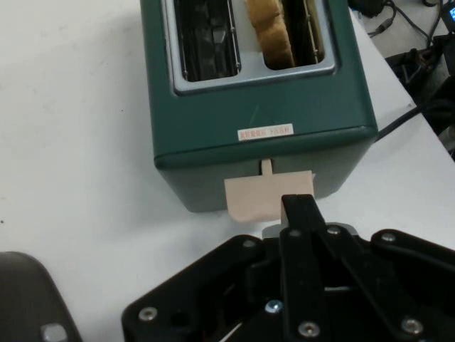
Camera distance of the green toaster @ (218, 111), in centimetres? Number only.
23.9
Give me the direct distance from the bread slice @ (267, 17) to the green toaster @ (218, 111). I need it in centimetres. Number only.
5.5
